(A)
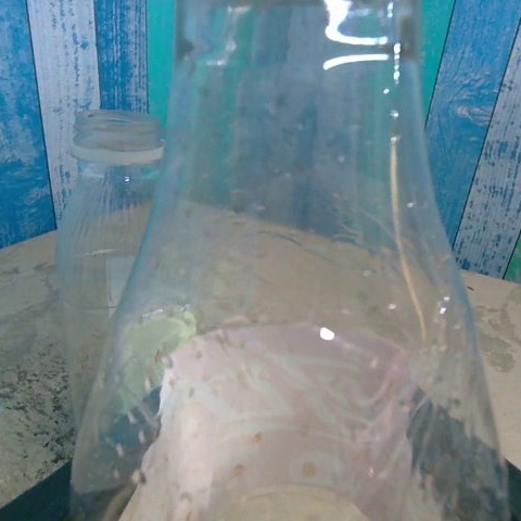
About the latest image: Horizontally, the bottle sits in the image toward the left.
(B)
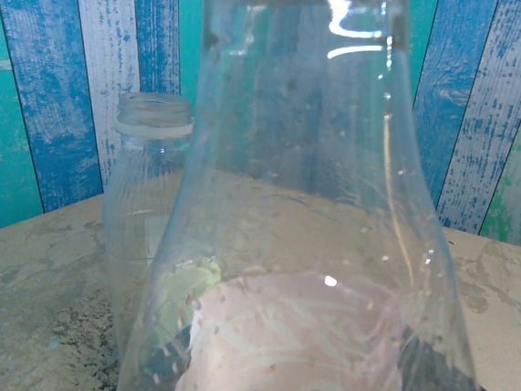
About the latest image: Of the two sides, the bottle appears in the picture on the left.
